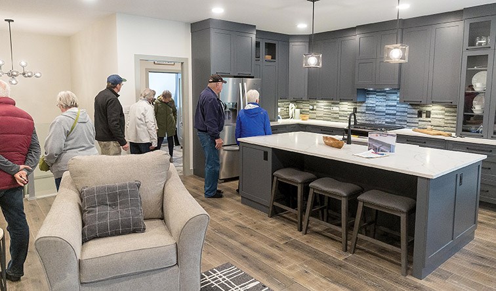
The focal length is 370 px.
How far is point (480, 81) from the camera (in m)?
4.86
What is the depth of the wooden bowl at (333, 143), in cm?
380.7
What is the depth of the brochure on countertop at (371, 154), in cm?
340.2
